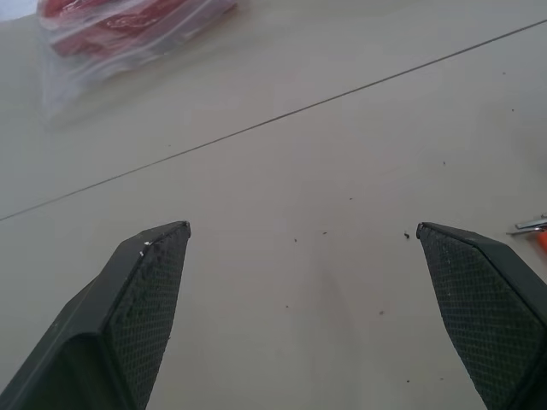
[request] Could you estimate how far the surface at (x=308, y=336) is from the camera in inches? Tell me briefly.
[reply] Estimated at 5.4 inches.
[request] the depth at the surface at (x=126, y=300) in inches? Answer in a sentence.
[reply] It's about 2.4 inches away.
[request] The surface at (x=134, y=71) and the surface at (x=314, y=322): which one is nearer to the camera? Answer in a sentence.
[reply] That's the surface at (x=314, y=322).
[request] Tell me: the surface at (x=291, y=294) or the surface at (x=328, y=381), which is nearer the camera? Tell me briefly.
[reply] Looks like the surface at (x=328, y=381).
